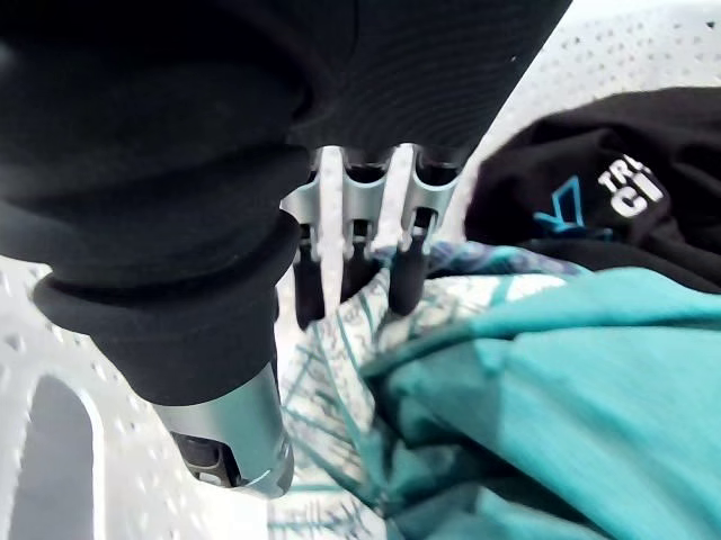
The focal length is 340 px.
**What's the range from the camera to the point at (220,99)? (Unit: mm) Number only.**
41

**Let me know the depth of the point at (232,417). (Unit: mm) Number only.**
73

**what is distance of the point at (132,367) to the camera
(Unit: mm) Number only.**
63

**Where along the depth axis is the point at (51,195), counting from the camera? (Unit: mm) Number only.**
40

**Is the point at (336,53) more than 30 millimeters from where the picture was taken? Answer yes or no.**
yes

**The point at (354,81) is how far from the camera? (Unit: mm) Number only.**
61

